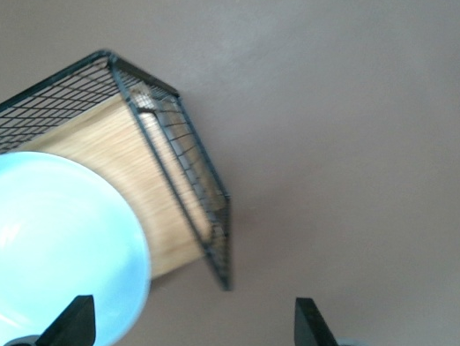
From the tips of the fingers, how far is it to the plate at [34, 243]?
approx. 183 mm
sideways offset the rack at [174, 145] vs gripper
25 mm left
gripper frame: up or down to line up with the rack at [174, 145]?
up
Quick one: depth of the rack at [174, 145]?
approx. 271 mm
